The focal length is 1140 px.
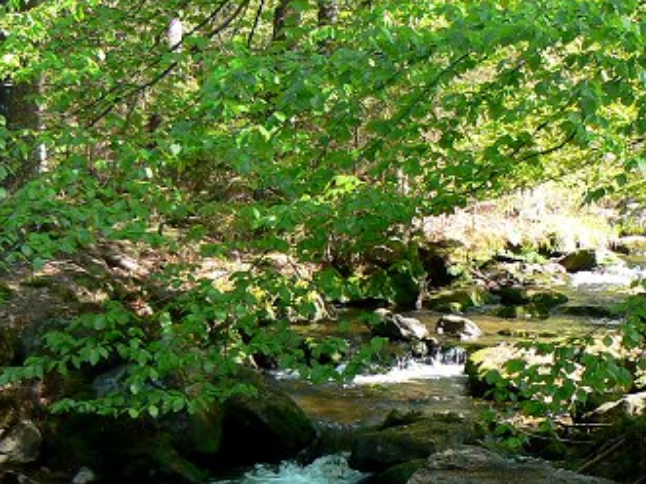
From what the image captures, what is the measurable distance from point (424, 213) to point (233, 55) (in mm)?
1584

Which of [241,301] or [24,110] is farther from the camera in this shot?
[24,110]

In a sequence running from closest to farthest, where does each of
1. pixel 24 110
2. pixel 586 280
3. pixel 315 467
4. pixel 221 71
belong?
pixel 221 71
pixel 315 467
pixel 24 110
pixel 586 280

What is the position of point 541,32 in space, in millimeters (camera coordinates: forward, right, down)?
(5277, 1017, -977)

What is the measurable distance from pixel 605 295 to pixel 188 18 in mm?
15391

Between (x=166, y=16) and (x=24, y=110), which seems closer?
(x=166, y=16)

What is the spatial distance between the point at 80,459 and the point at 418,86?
7400 millimetres

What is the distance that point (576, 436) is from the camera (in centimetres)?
1033

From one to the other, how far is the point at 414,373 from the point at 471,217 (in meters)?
8.53

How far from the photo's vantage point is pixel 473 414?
43.2 ft

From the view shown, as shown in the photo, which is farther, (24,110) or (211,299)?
(24,110)

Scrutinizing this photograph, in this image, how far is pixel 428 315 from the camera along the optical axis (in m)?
19.3

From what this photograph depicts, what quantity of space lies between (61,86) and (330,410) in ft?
24.0

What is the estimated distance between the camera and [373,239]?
22.8ft

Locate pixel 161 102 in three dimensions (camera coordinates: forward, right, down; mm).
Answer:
(7831, -1037, -905)

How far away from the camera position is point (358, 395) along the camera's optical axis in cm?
1502

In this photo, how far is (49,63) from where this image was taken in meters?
7.11

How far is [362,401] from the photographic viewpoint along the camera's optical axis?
14689 mm

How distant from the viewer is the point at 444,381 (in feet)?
50.5

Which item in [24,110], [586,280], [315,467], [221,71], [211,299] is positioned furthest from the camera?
[586,280]

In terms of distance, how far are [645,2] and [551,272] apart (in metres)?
17.2

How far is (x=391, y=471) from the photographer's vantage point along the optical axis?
10.8 m

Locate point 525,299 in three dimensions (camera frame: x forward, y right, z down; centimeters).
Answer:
(2064, 372, 105)
